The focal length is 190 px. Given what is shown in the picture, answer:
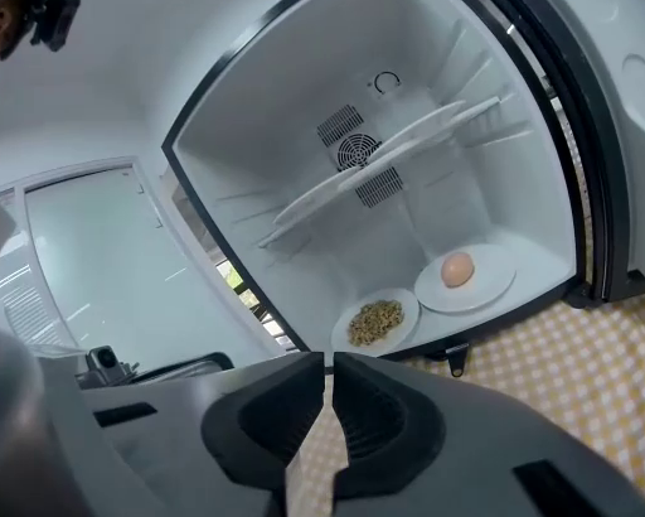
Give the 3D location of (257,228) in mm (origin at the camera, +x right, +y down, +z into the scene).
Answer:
(-100, -46, 286)

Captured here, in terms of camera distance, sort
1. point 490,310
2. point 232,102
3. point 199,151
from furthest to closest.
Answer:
point 199,151, point 232,102, point 490,310

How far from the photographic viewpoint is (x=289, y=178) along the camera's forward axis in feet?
1.274

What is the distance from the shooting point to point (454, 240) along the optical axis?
1.103ft

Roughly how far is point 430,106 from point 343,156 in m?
0.188

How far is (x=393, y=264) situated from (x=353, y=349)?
0.210 m

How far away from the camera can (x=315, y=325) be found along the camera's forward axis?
30.1 cm

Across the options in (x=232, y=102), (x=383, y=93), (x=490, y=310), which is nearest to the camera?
(x=490, y=310)

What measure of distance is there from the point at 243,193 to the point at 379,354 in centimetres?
32.0

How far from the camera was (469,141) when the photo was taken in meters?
0.235

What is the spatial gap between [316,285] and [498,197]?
0.352 meters

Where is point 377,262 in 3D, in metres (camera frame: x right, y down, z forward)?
(0.120, 0.010, 0.408)

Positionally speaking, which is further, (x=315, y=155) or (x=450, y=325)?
(x=315, y=155)

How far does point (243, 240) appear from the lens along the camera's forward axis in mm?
256

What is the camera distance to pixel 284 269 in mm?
296

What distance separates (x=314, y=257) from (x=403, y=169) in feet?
0.804

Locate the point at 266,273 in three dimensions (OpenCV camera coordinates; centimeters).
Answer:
(-8.0, 2.0, 26.5)

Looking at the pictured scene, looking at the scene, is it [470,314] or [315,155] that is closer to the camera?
[470,314]

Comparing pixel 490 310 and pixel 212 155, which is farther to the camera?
pixel 212 155

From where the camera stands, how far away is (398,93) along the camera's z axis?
271 millimetres

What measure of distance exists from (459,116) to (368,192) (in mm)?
223

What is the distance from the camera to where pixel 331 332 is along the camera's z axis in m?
0.322

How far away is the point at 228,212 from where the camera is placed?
253 millimetres
